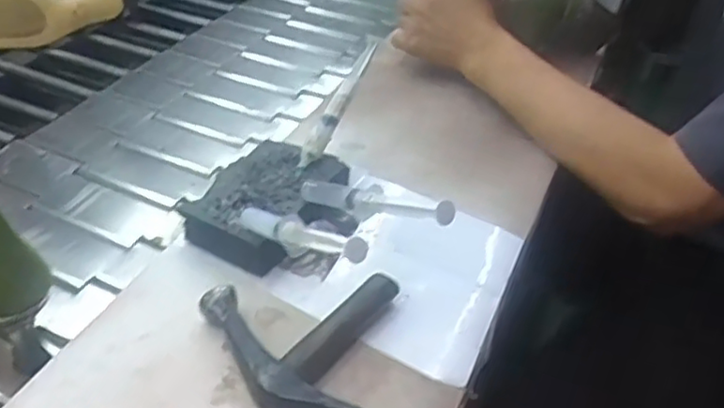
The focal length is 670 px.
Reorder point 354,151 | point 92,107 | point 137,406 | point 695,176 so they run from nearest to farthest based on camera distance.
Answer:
point 137,406, point 695,176, point 354,151, point 92,107

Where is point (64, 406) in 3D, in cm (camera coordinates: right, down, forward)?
(-18.4, 12.5, 40.4)

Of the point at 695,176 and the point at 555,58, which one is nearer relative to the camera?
the point at 695,176

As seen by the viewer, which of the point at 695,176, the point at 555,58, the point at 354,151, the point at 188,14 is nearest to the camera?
the point at 695,176

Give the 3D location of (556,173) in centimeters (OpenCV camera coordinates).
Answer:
(18.6, -2.9, 65.5)

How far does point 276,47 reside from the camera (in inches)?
37.22

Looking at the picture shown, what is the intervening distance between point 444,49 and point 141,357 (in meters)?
0.463

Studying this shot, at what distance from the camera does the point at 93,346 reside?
1.446ft

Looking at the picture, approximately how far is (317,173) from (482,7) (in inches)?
11.43

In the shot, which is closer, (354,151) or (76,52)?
(354,151)

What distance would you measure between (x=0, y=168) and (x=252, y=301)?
1.228ft

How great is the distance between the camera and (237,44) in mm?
940

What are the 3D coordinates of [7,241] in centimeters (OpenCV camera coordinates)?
(-23.3, 2.5, 42.7)

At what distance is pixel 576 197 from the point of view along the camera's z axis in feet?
2.192

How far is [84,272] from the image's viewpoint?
0.570 meters

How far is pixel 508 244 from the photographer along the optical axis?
22.16 inches

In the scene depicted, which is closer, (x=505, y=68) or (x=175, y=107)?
(x=505, y=68)

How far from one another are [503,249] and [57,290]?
14.64 inches

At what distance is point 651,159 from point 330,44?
0.504m

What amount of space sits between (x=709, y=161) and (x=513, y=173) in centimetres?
16.6

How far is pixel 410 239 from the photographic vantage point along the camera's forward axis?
1.783 feet

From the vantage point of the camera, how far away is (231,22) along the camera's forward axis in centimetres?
101.2

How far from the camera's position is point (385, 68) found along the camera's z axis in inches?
30.36
